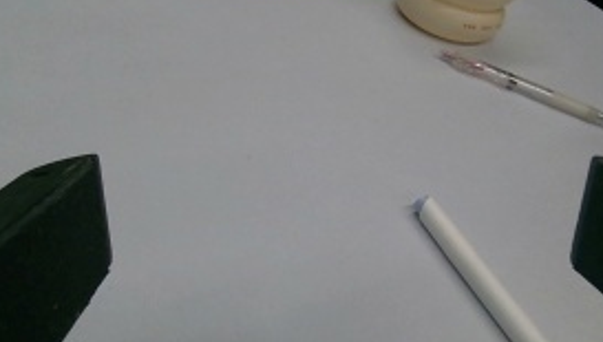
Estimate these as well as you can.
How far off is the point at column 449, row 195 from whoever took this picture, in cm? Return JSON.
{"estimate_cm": 28.0}
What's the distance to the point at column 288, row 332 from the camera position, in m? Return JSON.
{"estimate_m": 0.195}
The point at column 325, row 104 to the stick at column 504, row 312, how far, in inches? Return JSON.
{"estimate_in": 6.5}
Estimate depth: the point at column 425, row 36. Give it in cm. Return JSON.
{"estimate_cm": 42.9}
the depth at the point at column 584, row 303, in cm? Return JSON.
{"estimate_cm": 24.2}
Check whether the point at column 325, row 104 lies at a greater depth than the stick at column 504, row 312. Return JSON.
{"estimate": true}
